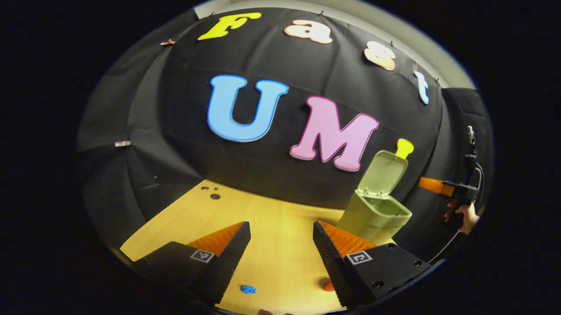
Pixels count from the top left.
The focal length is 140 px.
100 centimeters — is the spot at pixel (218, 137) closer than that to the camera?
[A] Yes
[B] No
A
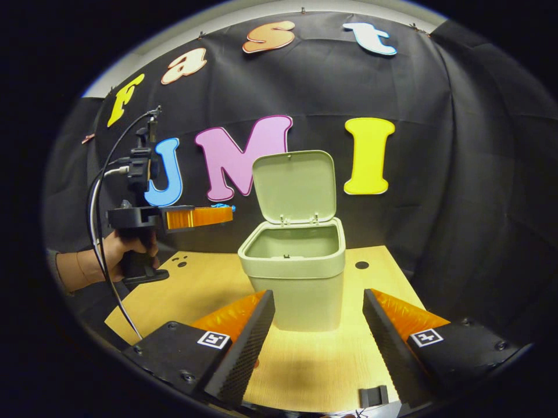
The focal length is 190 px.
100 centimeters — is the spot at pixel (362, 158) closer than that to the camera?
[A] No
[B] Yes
B
